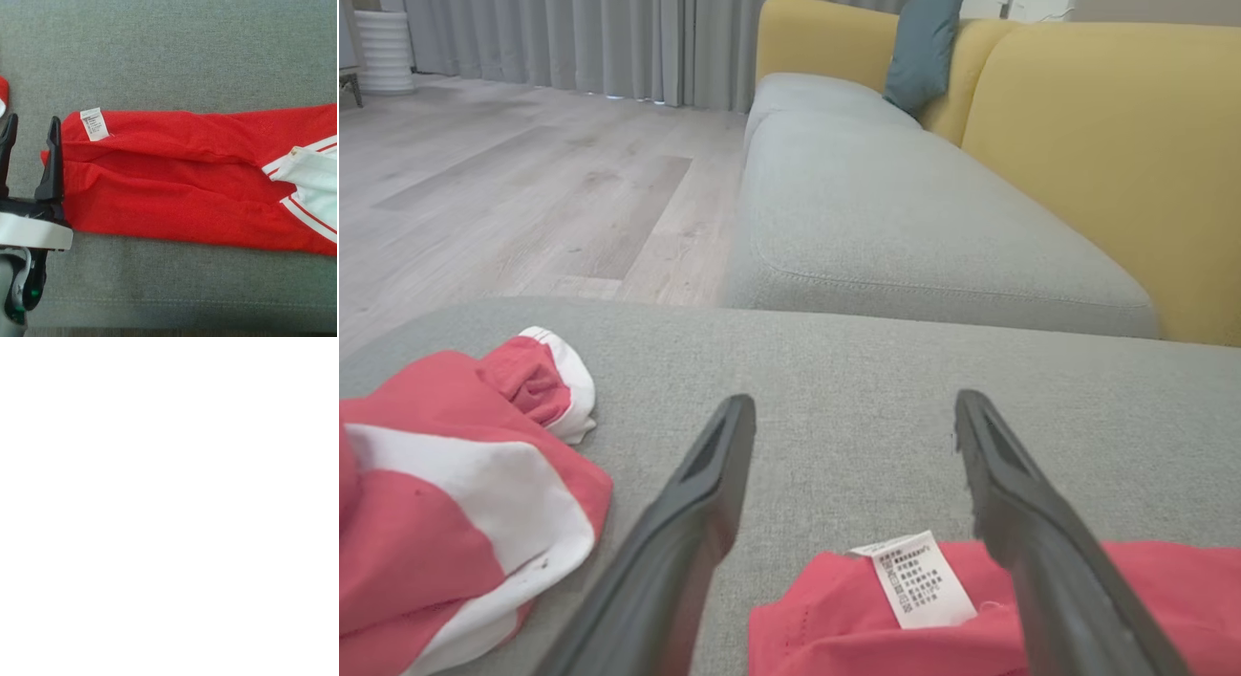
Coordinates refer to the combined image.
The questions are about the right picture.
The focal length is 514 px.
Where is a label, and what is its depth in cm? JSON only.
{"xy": [921, 580], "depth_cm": 17.9}
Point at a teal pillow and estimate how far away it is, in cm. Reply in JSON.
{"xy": [926, 37], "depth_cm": 164.1}
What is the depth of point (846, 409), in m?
0.30
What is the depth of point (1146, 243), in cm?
75.1
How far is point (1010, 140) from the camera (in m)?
1.22
